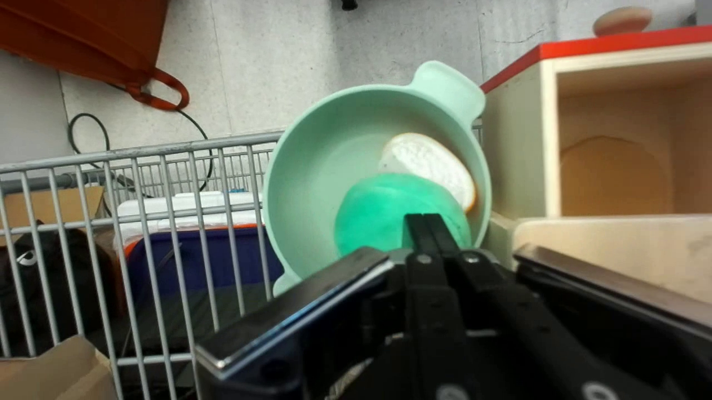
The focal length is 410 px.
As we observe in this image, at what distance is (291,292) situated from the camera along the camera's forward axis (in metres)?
0.110

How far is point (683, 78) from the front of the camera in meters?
0.198

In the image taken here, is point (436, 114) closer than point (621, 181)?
Yes

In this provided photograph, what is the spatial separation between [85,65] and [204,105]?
0.799 ft

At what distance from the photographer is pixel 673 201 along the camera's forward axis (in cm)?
23.6

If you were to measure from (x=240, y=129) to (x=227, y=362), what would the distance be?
940 millimetres

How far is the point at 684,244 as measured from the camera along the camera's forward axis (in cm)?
14.9

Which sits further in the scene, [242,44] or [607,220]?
[242,44]

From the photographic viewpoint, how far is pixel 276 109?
3.145ft

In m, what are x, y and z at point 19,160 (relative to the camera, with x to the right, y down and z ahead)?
(-0.695, -0.083, 0.845)

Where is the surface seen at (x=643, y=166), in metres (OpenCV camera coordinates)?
(0.162, -0.019, 0.229)

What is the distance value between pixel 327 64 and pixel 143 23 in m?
0.399

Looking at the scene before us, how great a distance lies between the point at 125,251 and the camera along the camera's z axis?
67.1cm

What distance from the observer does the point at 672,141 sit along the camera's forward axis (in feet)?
0.764

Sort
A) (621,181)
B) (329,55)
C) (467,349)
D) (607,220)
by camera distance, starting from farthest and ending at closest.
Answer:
(329,55) → (621,181) → (607,220) → (467,349)

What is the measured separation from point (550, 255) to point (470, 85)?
10.6cm

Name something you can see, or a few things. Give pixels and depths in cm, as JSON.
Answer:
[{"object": "pale green bowl", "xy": [317, 139], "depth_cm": 23.0}]

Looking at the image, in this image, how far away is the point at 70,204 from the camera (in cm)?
69.2
